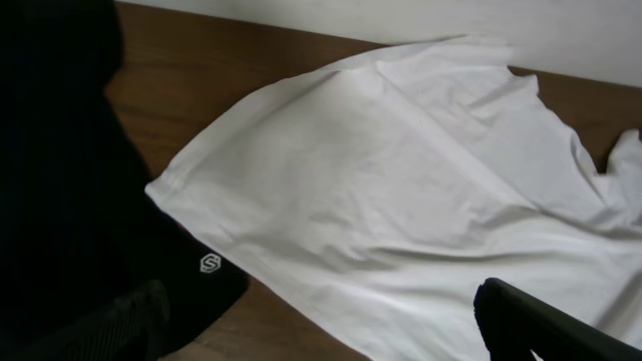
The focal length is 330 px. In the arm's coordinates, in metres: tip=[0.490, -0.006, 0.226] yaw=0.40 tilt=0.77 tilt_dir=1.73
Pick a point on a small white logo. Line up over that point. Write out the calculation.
Small white logo: at (211, 261)
Where the gripper would land: (265, 280)
Error right in the picture: about -0.050 m
Error up in the picture: about 0.017 m
Picture right, in the arm's axes = (cos(yaw), sin(yaw)) = (cos(0.40), sin(0.40)) = (0.921, 0.389)
Picture up, in the arm's axes = (-sin(yaw), cos(yaw)) = (-0.389, 0.921)
Move = error right * picture right + error up * picture up = -0.050 * (0.921, 0.389) + 0.017 * (-0.389, 0.921) = (-0.053, -0.004) m
New position = tip + move = (0.490, -0.006) + (-0.053, -0.004) = (0.437, -0.010) m
Distance to move = sqrt((-0.053)^2 + (-0.004)^2) = 0.053 m
Lined up already (within 0.02 m)? 0.053 >= 0.02, so no
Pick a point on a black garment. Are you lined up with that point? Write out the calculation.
Black garment: at (90, 241)
Where the gripper would land: (265, 280)
Error right in the picture: about -0.149 m
Error up in the picture: about 0.030 m
Picture right, in the arm's axes = (cos(yaw), sin(yaw)) = (cos(0.40), sin(0.40)) = (0.921, 0.389)
Picture up, in the arm's axes = (-sin(yaw), cos(yaw)) = (-0.389, 0.921)
Move = error right * picture right + error up * picture up = -0.149 * (0.921, 0.389) + 0.030 * (-0.389, 0.921) = (-0.149, -0.030) m
New position = tip + move = (0.490, -0.006) + (-0.149, -0.030) = (0.341, -0.036) m
Distance to move = sqrt((-0.149)^2 + (-0.030)^2) = 0.152 m
Lined up (within 0.02 m)? 0.152 >= 0.02, so no
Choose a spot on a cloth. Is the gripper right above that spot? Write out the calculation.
Cloth: at (391, 182)
Where the gripper would land: (265, 280)
Error right in the picture: about 0.134 m
Error up in the picture: about 0.109 m
Picture right, in the arm's axes = (cos(yaw), sin(yaw)) = (cos(0.40), sin(0.40)) = (0.921, 0.389)
Picture up, in the arm's axes = (-sin(yaw), cos(yaw)) = (-0.389, 0.921)
Move = error right * picture right + error up * picture up = 0.134 * (0.921, 0.389) + 0.109 * (-0.389, 0.921) = (0.081, 0.153) m
New position = tip + move = (0.490, -0.006) + (0.081, 0.153) = (0.571, 0.147) m
Distance to move = sqrt(0.081^2 + 0.153^2) = 0.173 m
Lined up (within 0.02 m)? 0.173 >= 0.02, so no
